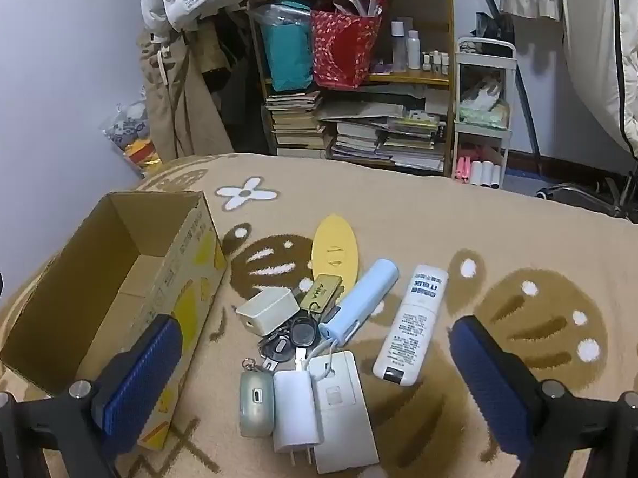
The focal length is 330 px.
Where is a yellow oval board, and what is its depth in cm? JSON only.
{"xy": [333, 251], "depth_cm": 39.9}
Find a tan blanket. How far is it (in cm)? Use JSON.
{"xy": [586, 266], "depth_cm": 32.0}
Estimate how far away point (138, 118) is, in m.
1.171
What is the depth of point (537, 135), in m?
1.137
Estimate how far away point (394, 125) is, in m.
1.126
